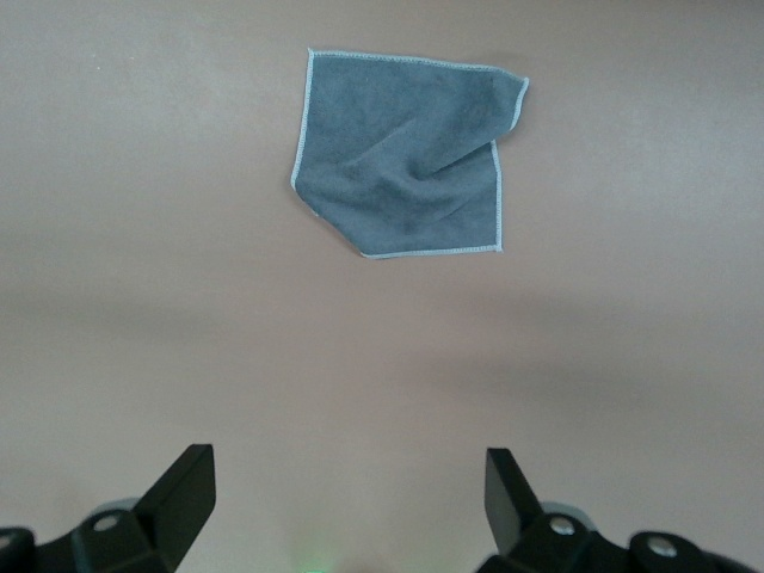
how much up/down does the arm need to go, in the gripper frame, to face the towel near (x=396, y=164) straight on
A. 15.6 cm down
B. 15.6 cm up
B.
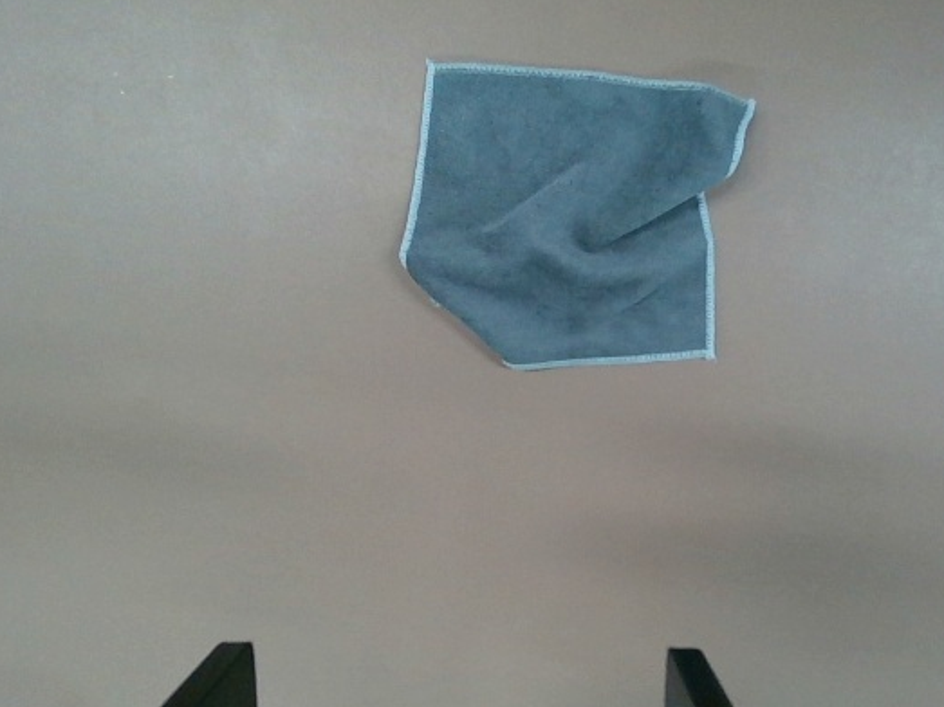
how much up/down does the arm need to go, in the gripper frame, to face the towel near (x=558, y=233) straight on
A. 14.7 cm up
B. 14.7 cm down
A.
